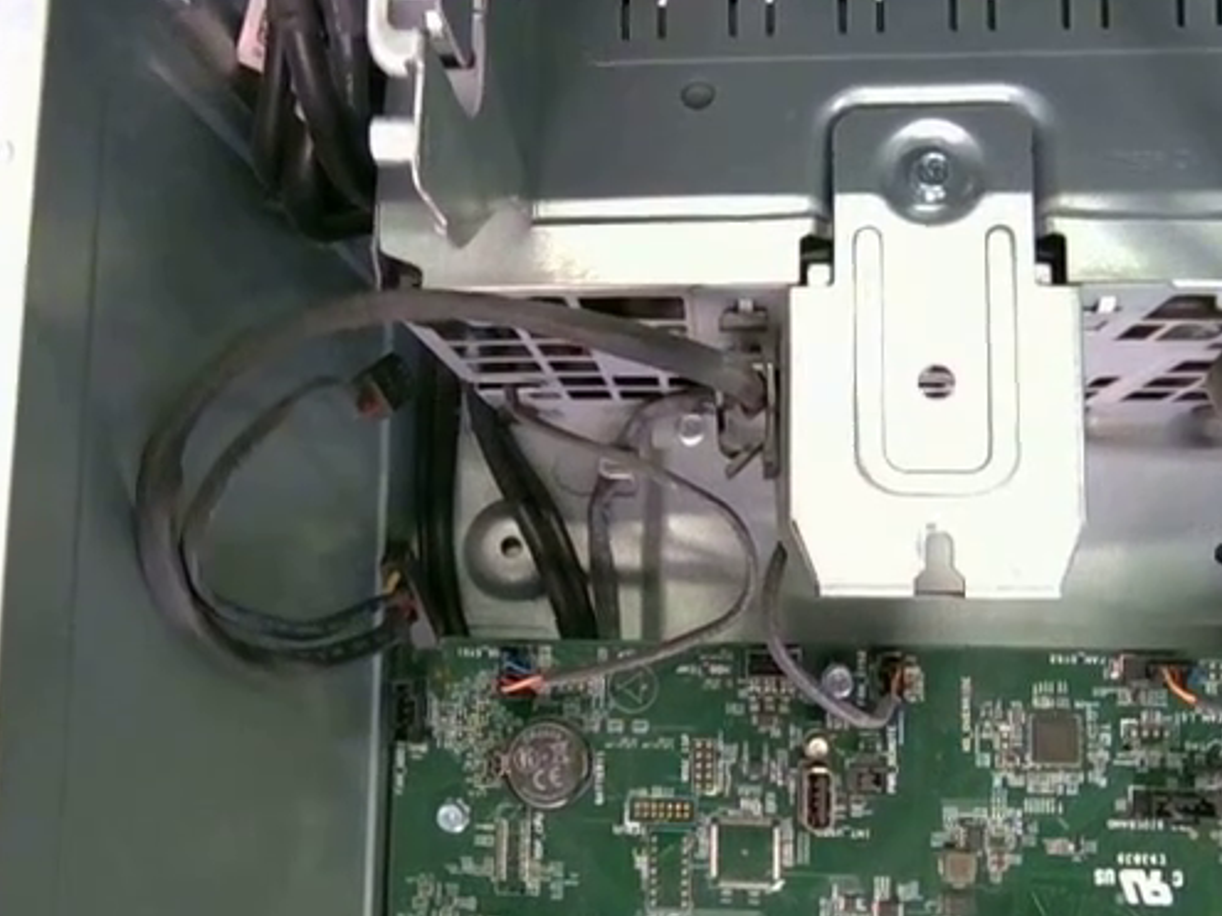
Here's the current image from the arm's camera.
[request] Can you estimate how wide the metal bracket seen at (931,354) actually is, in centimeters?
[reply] Approximately 4.8 centimeters.
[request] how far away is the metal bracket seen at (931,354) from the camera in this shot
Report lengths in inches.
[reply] Approximately 6.4 inches.
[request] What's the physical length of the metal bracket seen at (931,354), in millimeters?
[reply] Approximately 82 millimeters.
